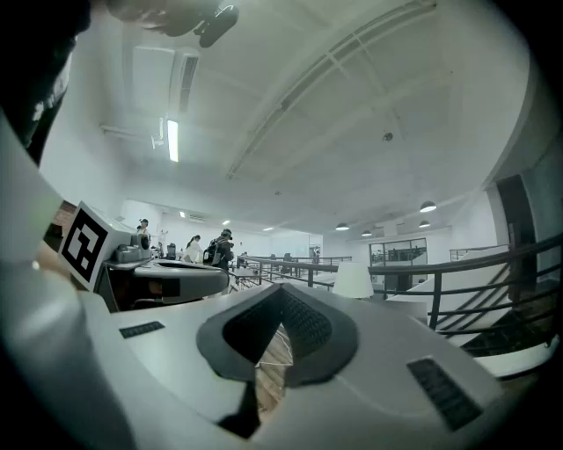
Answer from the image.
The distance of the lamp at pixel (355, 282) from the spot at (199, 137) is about 374.2 cm.
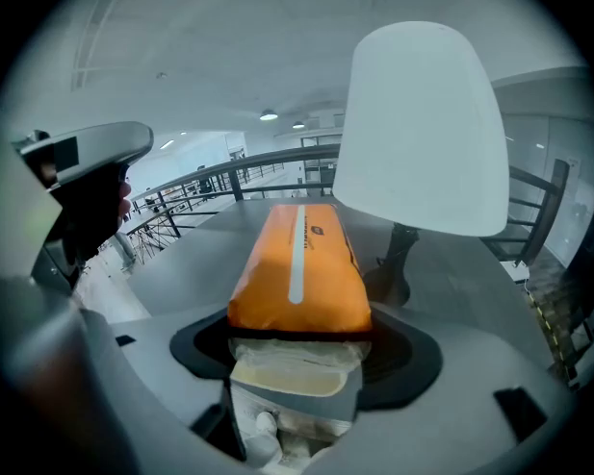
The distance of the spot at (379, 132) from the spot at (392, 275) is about 22.8 cm.
